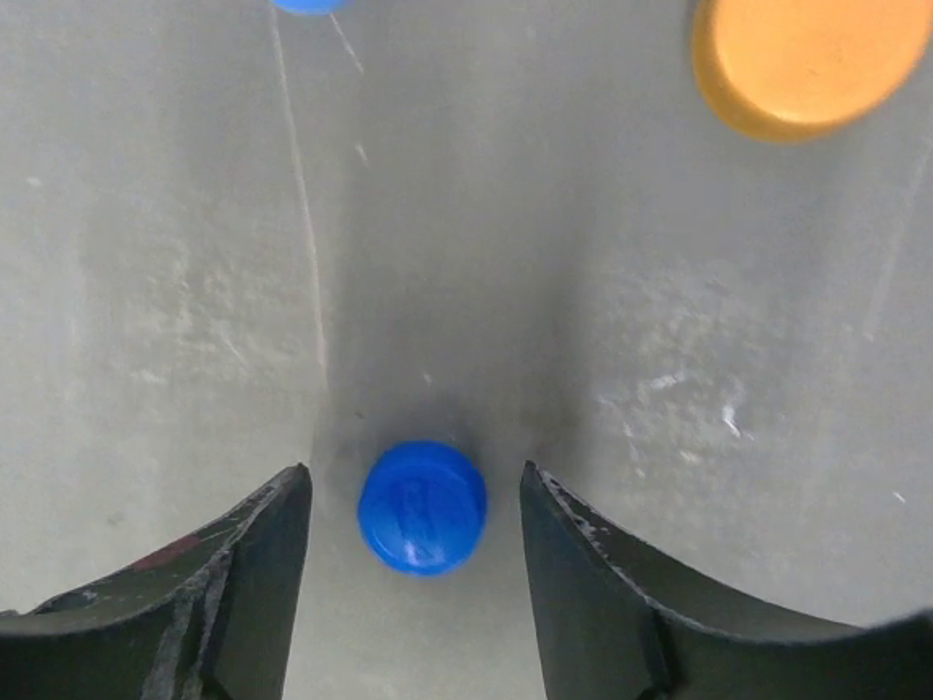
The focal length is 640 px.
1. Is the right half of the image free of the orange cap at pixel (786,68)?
no
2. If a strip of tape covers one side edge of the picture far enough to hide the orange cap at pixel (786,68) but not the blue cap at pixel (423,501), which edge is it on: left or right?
right
